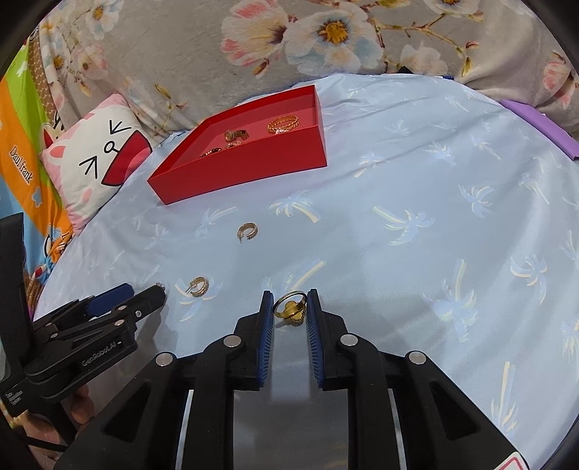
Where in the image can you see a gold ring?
(290, 308)

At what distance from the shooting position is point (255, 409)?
9.8 centimetres

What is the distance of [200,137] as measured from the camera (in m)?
0.39

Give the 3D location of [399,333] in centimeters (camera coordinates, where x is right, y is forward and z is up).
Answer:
(5.9, 10.5, -4.9)

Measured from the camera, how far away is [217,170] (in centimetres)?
24.3

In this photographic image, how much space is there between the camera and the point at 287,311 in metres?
0.13

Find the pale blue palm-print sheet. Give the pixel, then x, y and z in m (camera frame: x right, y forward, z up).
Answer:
[416, 181], at (0.115, 0.177, 0.057)

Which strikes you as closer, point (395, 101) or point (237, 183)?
point (237, 183)

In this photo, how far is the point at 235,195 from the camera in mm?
243

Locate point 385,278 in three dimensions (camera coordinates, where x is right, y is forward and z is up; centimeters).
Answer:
(5.9, 12.9, -2.2)

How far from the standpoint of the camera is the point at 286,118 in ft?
1.17

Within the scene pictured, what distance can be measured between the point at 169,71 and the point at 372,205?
0.62m

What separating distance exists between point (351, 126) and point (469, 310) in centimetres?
27.7

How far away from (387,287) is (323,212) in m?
0.09

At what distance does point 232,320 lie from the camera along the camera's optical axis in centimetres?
14.1

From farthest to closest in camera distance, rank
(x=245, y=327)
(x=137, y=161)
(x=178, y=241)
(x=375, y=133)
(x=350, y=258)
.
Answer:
(x=137, y=161) > (x=375, y=133) > (x=178, y=241) > (x=350, y=258) > (x=245, y=327)

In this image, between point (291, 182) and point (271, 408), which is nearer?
point (271, 408)

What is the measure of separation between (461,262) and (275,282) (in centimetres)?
12.9

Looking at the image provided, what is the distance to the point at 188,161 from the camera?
0.35 m
